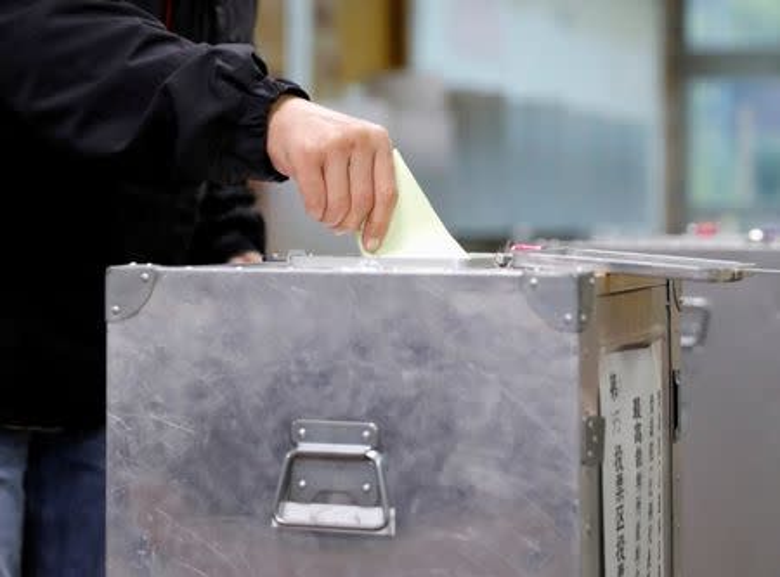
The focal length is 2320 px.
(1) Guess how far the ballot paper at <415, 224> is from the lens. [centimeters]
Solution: 182.5 centimeters
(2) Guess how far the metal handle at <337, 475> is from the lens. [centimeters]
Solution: 169.6 centimeters
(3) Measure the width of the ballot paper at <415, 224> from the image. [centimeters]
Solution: 8.9 centimeters
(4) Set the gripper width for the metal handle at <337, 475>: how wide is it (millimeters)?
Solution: 96 millimeters
